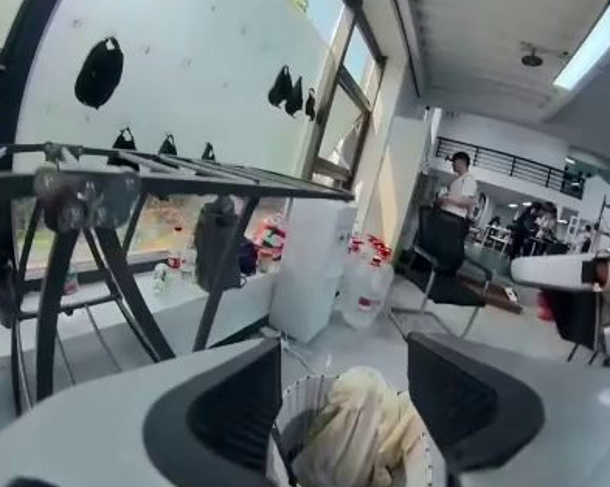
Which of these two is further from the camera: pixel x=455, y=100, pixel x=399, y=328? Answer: Pixel x=455, y=100
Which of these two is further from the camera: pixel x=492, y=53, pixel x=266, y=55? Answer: Pixel x=492, y=53
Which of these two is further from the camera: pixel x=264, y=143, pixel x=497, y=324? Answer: Pixel x=497, y=324
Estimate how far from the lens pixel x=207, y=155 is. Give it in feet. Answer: 3.6 feet
